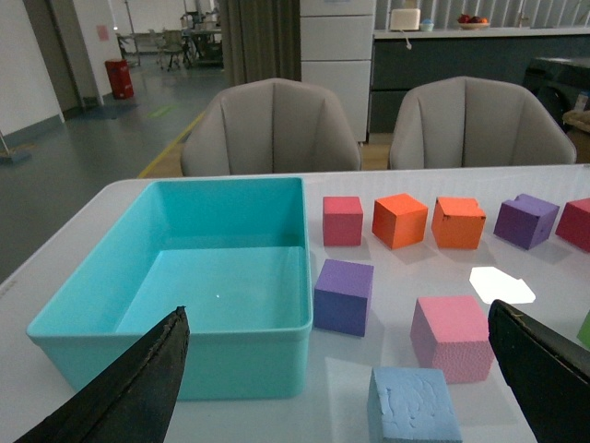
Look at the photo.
> depth from camera for the spot at column 406, row 325
1) 17 inches 2) 8 inches
1) 17 inches
> depth from camera for the spot at column 524, row 377
1) 7 inches 2) 2 inches 3) 3 inches
3) 3 inches
> depth from camera for the spot at column 267, row 406
1) 4 inches 2) 14 inches 3) 2 inches 4) 8 inches
2) 14 inches
> depth from camera for the spot at column 226, row 292
1) 53 inches 2) 86 inches 3) 20 inches 4) 32 inches
3) 20 inches
